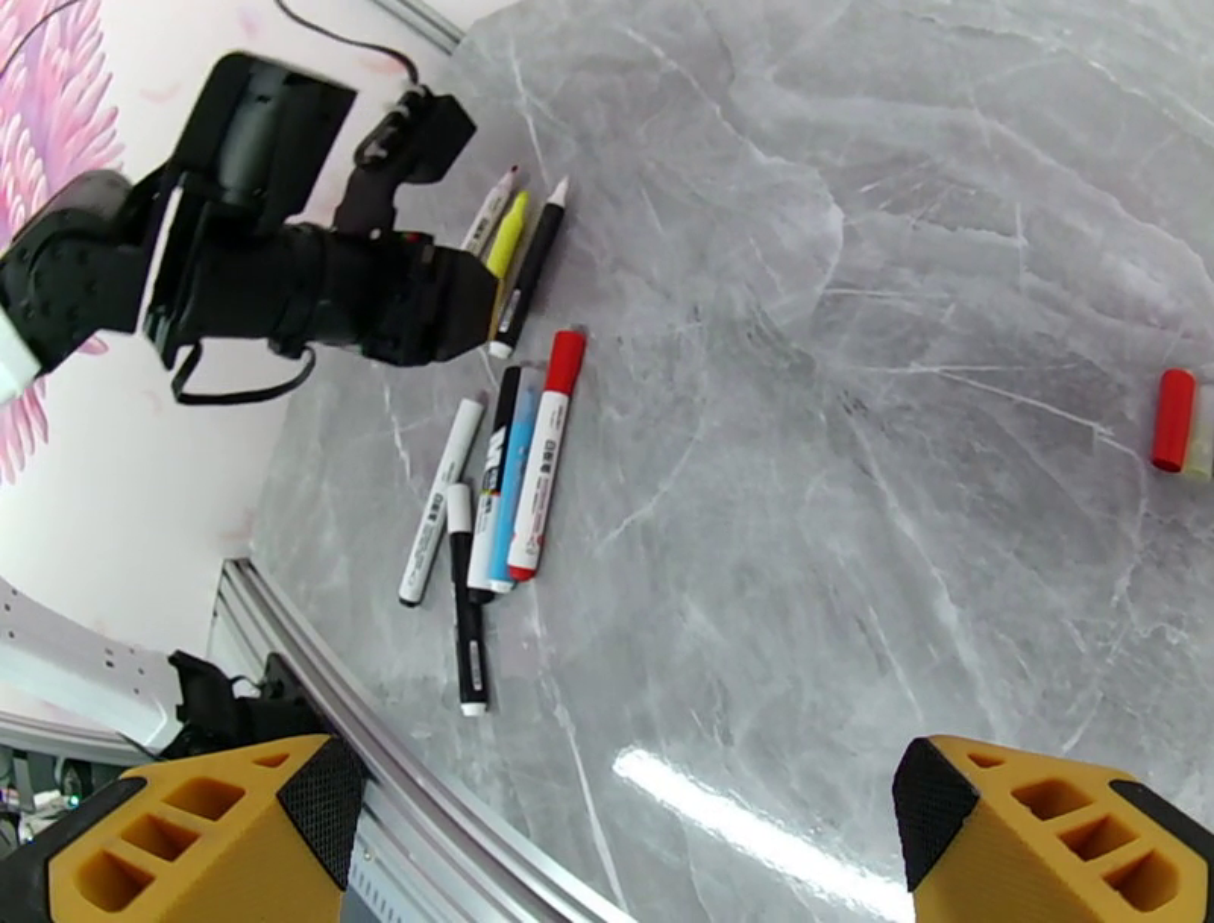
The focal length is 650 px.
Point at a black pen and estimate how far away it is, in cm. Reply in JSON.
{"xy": [469, 620], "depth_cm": 36.7}
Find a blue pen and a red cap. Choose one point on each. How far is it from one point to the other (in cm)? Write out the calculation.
Blue pen: pixel (533, 377), depth ~ 38.5 cm
Red cap: pixel (571, 340), depth ~ 37.0 cm
Gap across the image ~ 3.1 cm
Depth gap = 38.5 - 37.0 = 1.5 cm
Straight-line distance = sqrt(gap across the image**2 + depth gap**2) = sqrt(3.1**2 + 1.5**2) = 3.4 cm
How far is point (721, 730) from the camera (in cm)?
27.1
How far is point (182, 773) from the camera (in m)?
0.065
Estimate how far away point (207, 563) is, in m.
0.647
